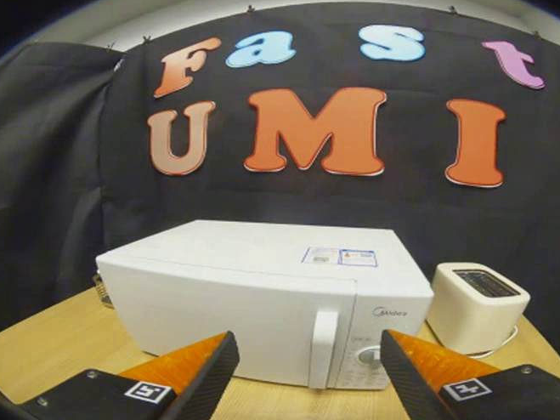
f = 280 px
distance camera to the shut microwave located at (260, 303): 280 millimeters
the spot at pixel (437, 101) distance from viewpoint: 621 millimeters
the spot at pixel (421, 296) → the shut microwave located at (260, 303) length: 168 millimeters
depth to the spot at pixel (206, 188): 888 millimeters
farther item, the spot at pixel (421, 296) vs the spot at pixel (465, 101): the spot at pixel (465, 101)
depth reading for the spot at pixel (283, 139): 779 millimeters
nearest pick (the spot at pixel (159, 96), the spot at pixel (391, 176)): the spot at pixel (391, 176)
